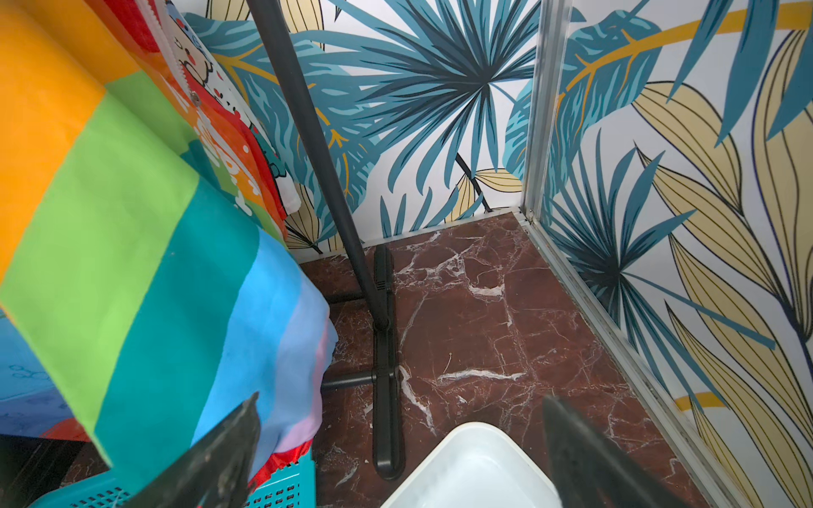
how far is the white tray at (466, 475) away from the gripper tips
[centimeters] approx. 34.6 cm
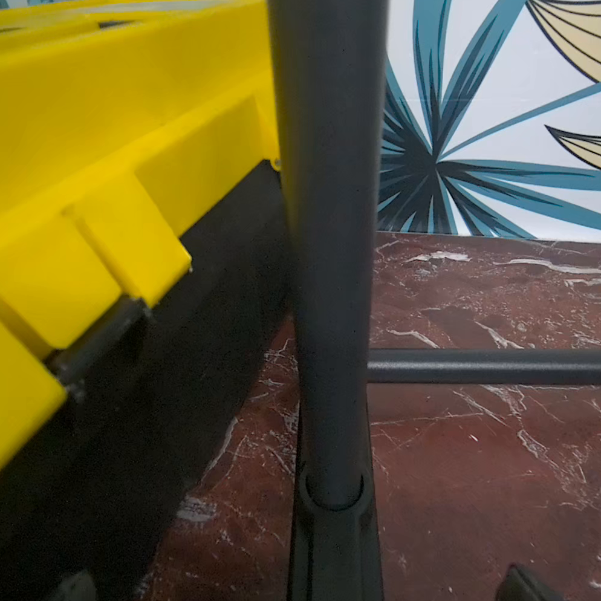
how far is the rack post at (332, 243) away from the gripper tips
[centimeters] approx. 7.4 cm
